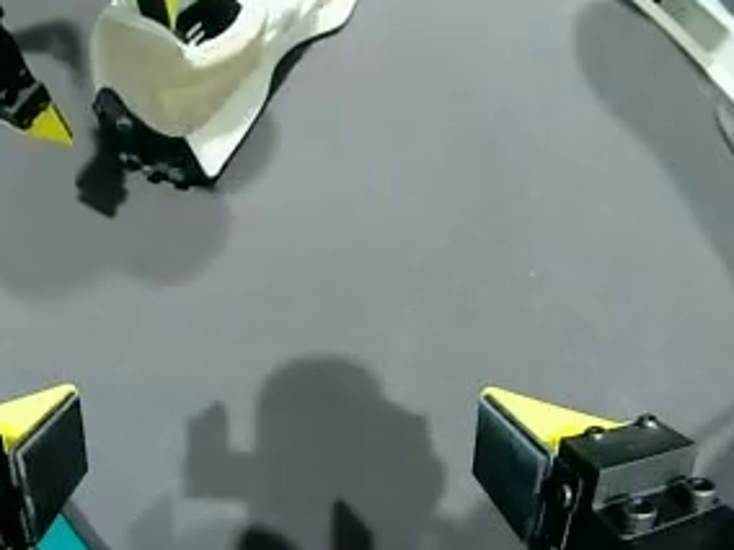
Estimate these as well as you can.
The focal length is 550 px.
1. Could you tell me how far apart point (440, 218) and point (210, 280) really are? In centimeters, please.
14.5 cm.
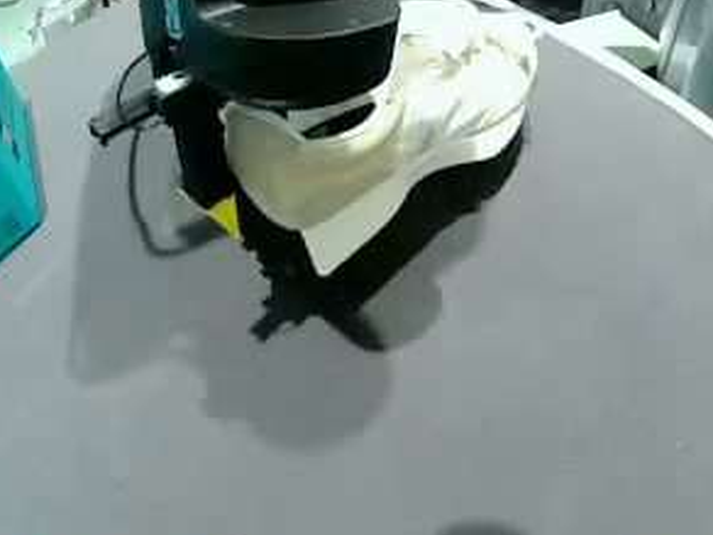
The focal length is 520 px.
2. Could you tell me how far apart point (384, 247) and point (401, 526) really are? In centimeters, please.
20.3 cm.
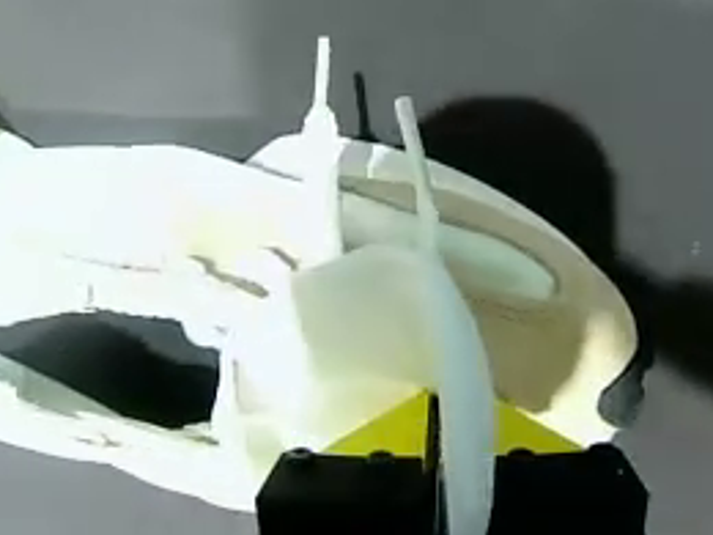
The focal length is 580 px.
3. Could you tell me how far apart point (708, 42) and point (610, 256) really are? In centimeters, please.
7.7 cm.
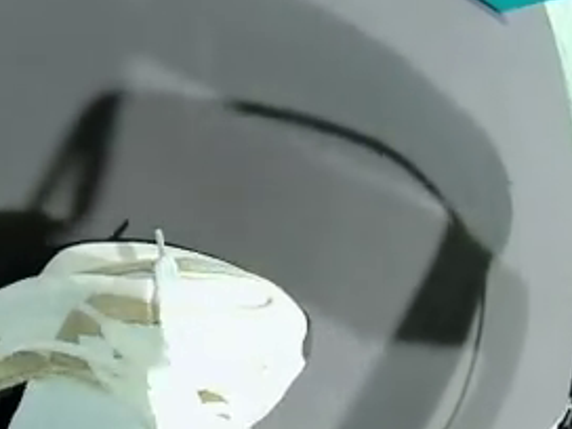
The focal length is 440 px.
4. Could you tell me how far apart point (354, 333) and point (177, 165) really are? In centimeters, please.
16.4 cm.
